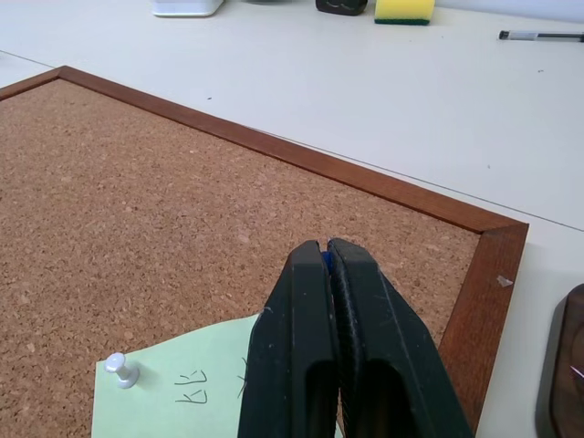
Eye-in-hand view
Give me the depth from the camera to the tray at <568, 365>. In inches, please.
5.0 inches.
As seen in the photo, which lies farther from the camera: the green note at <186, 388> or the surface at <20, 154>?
The surface at <20, 154>.
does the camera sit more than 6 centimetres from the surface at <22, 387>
Yep.
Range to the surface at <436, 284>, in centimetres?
15.3 centimetres.
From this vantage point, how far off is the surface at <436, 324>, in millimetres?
139 millimetres.
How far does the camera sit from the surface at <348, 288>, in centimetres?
7.3 centimetres.
